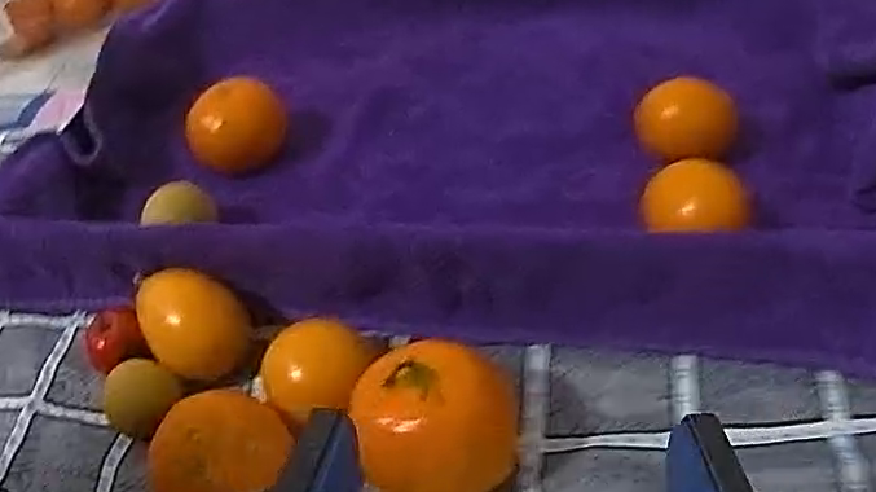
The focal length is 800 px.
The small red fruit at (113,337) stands 17 millimeters high.
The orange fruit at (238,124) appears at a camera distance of 299 millimeters.
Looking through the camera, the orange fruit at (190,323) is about 227 millimeters away.
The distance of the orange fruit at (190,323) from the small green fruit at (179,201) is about 61 millimeters.
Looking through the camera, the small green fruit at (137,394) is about 218 millimeters away.
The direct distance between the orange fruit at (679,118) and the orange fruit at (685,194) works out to 44 millimeters.
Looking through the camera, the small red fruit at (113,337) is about 233 millimeters away.
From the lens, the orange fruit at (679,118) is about 272 millimeters away.
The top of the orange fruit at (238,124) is 31 millimeters above the table.
